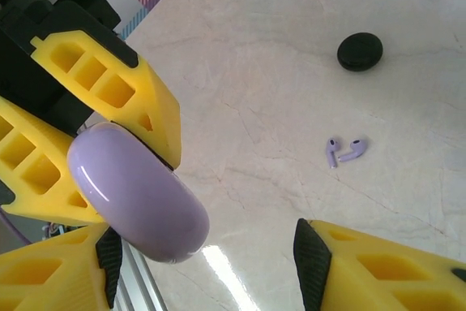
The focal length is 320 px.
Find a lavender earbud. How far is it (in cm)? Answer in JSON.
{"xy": [358, 146], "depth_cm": 33.3}
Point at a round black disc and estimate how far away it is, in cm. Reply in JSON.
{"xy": [361, 51], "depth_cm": 36.7}
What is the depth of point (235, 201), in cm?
39.5
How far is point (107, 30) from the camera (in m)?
0.114
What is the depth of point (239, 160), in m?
0.417
